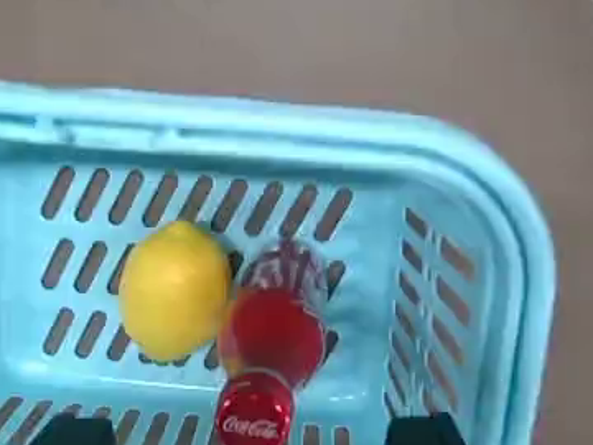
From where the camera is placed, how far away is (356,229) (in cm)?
40.0

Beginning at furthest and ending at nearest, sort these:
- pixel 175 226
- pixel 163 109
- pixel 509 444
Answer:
pixel 175 226, pixel 509 444, pixel 163 109

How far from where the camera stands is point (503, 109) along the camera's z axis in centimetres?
38.5

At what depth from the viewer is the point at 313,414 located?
0.415 meters

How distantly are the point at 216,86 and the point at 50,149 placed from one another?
112mm

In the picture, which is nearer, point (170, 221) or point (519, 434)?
point (519, 434)

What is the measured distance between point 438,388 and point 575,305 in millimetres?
163

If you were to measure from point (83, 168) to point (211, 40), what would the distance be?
0.372 ft

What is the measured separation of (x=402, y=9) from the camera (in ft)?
1.232

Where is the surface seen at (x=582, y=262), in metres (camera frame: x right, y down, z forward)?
(0.181, 0.026, 0.403)

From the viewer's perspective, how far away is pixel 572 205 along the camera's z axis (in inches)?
15.56

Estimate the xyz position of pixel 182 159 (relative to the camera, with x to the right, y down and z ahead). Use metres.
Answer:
(-0.071, -0.039, 0.396)

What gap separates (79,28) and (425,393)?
11.39 inches

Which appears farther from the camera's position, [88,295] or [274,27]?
[88,295]

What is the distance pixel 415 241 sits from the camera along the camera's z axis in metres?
0.348

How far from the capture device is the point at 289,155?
0.219 meters

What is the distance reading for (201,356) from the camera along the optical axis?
1.389ft

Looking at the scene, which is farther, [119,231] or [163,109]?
[119,231]

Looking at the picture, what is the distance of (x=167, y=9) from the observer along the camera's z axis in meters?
0.381

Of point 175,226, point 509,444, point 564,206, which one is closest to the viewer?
point 509,444

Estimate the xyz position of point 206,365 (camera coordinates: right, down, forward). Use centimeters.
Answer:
(-6.0, 9.5, 42.5)

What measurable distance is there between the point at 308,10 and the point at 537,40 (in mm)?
136

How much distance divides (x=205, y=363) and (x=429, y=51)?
0.803 feet
